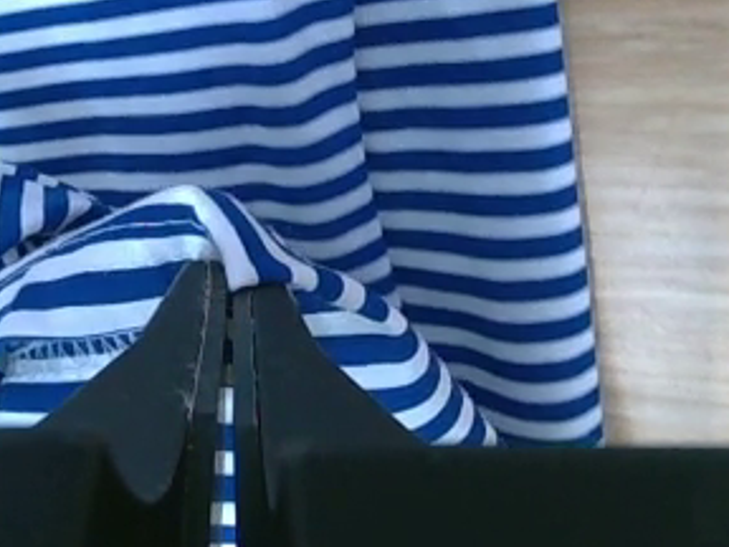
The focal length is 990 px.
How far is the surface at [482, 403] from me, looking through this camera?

23.8 centimetres

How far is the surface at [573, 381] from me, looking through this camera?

22.9 centimetres

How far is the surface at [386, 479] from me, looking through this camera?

4.0 centimetres

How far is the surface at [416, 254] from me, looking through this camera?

23.0 centimetres

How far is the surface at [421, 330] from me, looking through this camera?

23.8 centimetres

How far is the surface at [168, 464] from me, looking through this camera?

7.6 centimetres

